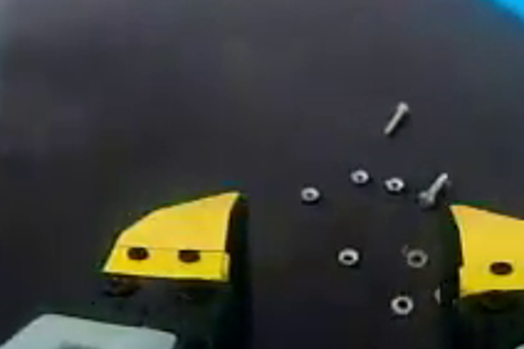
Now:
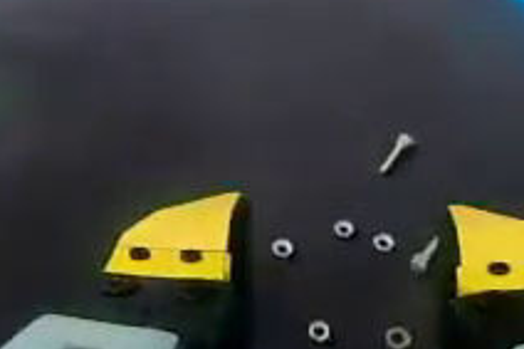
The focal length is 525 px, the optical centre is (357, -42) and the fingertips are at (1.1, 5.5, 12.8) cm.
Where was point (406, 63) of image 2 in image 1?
[394, 55]
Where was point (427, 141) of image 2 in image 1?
[418, 119]
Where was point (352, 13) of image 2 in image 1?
[344, 20]
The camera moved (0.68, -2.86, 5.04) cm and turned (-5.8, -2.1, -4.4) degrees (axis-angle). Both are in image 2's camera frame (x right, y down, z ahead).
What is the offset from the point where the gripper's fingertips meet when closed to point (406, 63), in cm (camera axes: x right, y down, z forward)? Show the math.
Same point in image 1: (394, 55)
Lens distortion: small
Without the rotation = (394, 55) rotated by (5.8, 2.1, 4.4) degrees = (407, 4)
Shift in y = 4 − 63 = -59 px
Pixels from centre = 4 − (-42) = 46 px
Depth = (focal length × move down − pixels from centre × move ahead) / shift = (525 × (-2.86) − 46 × 5.04) / (-59) = (-1501.5 − 231.84) / (-59) = -1733.34 / (-59) = 29.4 cm
Right of the camera = (x − centre x) × depth / focal length = (406 − 357) × 29.4 / 525 = 2.7 cm
Down from the camera = (y − centre y) × depth / focal length = (63 − (-42)) × 29.4 / 525 = 5.9 cm
Offset = (right, down, depth) − fingertips = (2.7, 5.9, 29.4) − (1.1, 5.5, 12.8) = (1.6, 0.4, 16.6) cm
Between the fingers? no
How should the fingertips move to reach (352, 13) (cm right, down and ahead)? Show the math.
Same point in image 1: (344, 20)
Lens distortion: small
Without the rotation = (344, 20) rotated by (5.8, 2.1, 4.4) degrees = (361, -34)
Shift in y = -34 − 13 = -47 px
Pixels from centre = -34 − (-42) = 8 px
Depth = (focal length × move down − pixels from centre × move ahead) / shift = (525 × (-2.86) − 8 × 5.04) / (-47) = (-1501.5 − 40.32) / (-47) = -1541.82 / (-47) = 32.8 cm
Right of the camera = (x − centre x) × depth / focal length = (352 − 357) × 32.8 / 525 = -0.3 cm
Down from the camera = (y − centre y) × depth / focal length = (13 − (-42)) × 32.8 / 525 = 3.4 cm
Offset = (right, down, depth) − fingertips = (-0.3, 3.4, 32.8) − (1.1, 5.5, 12.8) = (-1.4, -2.1, 20.0) cm
Between the fingers? no
